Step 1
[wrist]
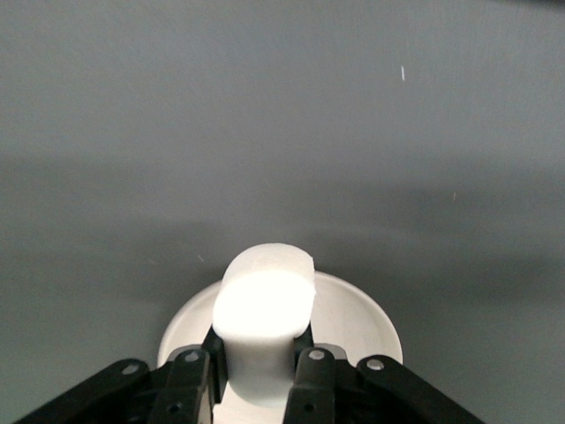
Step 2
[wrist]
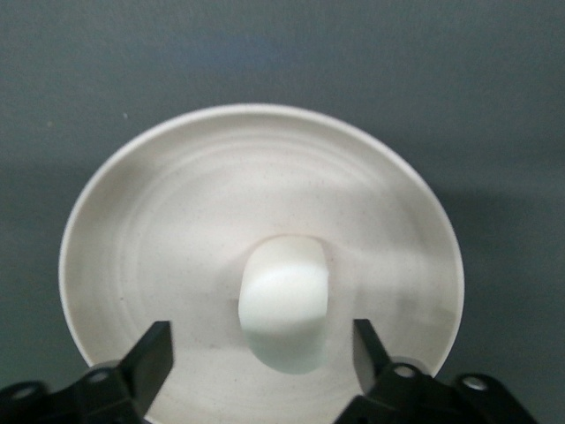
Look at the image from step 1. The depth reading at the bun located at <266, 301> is 13 centimetres.
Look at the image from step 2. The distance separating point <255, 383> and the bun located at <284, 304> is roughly 9 centimetres.
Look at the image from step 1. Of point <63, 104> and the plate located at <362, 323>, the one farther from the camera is the plate located at <362, 323>.
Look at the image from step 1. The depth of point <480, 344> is 32 centimetres.
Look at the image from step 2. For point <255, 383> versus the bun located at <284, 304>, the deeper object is point <255, 383>.
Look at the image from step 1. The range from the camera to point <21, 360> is 30 centimetres.
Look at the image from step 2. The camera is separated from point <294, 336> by 16 centimetres.
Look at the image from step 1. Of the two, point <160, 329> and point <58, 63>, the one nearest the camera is point <58, 63>.
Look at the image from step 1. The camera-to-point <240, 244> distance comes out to 27 centimetres.
